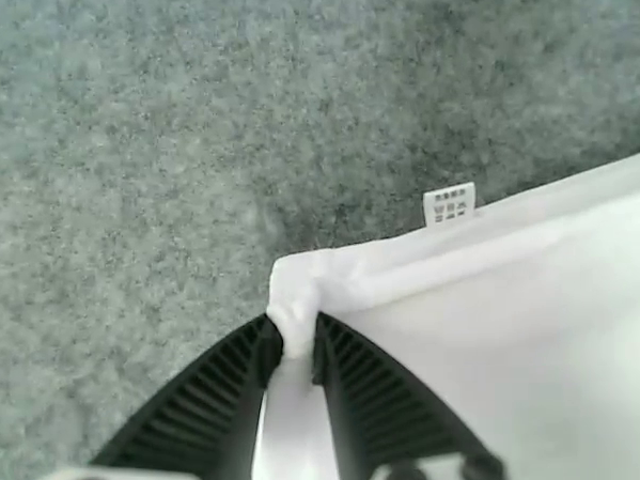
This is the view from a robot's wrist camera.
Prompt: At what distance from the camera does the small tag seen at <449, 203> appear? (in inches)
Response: Close to 6in.

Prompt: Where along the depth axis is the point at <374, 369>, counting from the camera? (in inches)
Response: 4in, roughly.

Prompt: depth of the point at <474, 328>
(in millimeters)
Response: It's roughly 137mm from the lens.

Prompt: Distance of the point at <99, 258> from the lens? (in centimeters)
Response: It's 16cm away.

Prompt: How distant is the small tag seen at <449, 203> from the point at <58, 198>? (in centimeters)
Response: Straight line: 13cm.

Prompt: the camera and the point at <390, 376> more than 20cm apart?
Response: No

